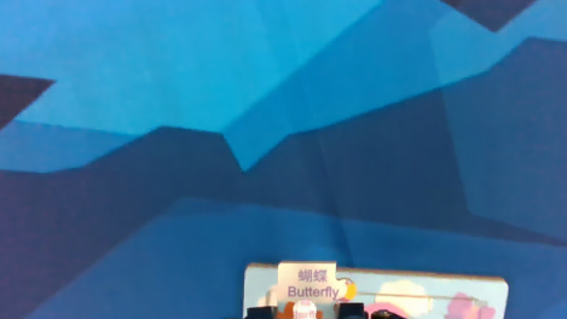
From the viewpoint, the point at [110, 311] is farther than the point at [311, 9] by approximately 0.047 m.
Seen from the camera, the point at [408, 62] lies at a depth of 0.268 m.
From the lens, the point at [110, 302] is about 0.308 m away.
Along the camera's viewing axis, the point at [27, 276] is 0.305 m out.
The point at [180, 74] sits 0.273 m from the camera.
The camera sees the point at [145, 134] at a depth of 0.282 m.
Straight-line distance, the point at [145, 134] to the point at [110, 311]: 0.105 m.
